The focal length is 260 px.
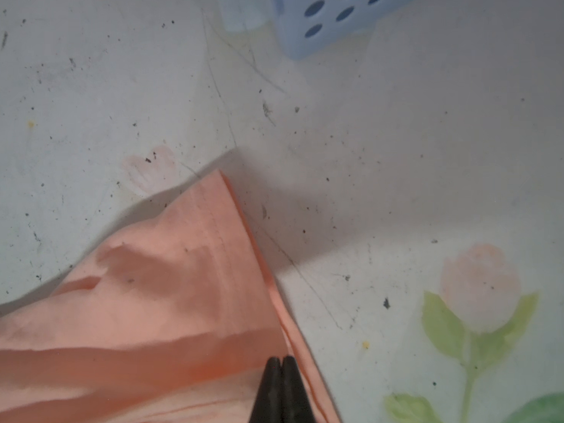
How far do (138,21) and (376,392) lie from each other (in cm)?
24.9

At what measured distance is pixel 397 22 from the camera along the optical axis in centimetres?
13.7

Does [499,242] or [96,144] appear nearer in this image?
[499,242]

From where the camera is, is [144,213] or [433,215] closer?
[433,215]

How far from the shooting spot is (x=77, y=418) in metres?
0.16

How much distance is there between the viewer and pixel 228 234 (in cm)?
14.9

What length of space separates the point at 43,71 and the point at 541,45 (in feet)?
0.91

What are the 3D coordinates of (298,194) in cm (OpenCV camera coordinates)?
(1.0, -0.9, 14.8)

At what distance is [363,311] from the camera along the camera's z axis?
0.484 ft

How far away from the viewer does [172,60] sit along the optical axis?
0.502ft

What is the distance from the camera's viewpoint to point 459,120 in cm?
13.6

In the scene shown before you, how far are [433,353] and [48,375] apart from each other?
9.69 inches

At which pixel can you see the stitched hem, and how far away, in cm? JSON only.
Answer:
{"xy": [223, 236], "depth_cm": 14.9}

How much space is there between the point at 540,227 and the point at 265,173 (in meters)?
0.15

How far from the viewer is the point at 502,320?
0.14 meters

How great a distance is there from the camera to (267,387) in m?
0.07

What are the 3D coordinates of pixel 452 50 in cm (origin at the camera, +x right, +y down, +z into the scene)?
(8.7, -7.6, 13.5)
